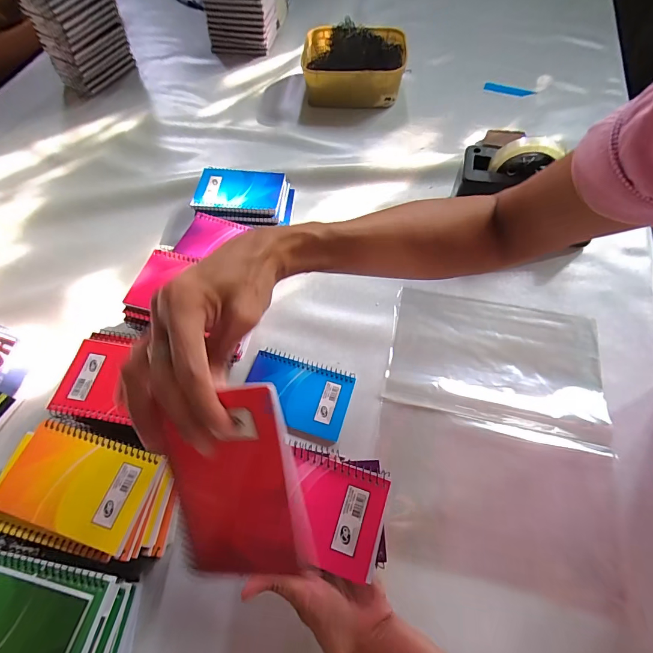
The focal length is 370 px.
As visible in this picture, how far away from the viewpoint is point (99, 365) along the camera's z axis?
398 millimetres

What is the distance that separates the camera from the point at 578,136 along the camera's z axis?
0.674 metres

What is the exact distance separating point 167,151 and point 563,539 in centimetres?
85.2

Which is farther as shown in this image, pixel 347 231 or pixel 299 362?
pixel 299 362

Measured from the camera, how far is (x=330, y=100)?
2.407 feet

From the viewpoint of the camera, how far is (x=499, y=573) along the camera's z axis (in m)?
0.357

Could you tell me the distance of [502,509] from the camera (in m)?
0.388

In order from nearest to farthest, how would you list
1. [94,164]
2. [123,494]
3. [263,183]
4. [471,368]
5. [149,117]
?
[123,494]
[471,368]
[263,183]
[94,164]
[149,117]

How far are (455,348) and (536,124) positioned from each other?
53.2 centimetres

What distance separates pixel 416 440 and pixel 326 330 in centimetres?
17.8

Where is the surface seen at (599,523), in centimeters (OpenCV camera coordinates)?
(28.4, 20.5, 38.2)

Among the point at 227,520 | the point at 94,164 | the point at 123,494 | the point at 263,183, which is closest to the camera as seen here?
the point at 227,520

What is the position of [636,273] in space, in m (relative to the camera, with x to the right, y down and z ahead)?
(0.443, -0.075, 0.525)

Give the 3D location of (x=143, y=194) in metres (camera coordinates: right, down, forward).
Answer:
(-0.317, -0.229, 0.635)

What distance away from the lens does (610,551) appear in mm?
369

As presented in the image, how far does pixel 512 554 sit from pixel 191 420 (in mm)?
353

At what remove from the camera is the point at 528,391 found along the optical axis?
17.50 inches

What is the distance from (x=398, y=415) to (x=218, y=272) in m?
0.302

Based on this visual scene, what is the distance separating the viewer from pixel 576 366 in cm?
45.4

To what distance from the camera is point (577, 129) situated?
68.0 centimetres

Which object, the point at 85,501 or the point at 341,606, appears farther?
the point at 85,501

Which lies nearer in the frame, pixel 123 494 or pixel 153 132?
pixel 123 494

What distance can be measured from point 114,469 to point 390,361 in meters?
0.319
